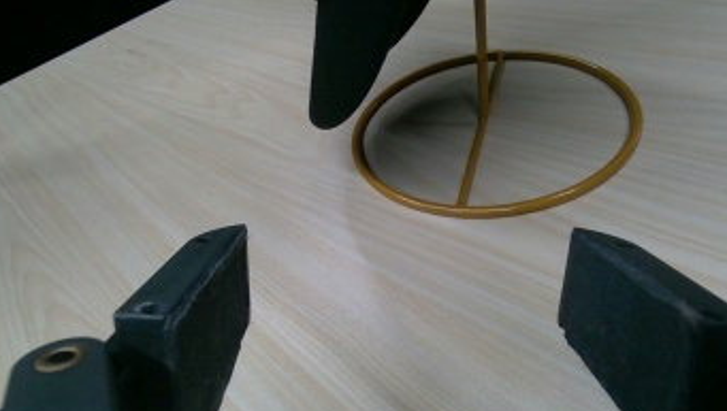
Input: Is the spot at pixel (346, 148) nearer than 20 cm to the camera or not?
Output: No
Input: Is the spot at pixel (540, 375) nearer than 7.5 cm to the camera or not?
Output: No
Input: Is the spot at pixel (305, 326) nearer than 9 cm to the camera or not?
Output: No
